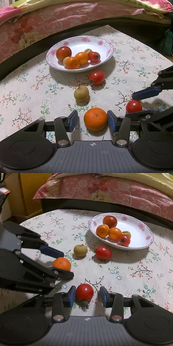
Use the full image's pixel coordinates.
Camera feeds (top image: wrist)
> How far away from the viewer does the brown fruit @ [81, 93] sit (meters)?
about 0.175 meters
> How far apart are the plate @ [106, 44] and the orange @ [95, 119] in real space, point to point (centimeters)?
about 22.5 centimeters
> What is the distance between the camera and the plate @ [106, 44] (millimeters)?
about 270 millimeters
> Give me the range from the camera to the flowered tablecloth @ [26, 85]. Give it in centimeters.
about 22.9 centimeters
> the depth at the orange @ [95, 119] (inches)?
about 5.2 inches
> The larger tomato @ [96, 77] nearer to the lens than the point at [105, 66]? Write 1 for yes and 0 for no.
1
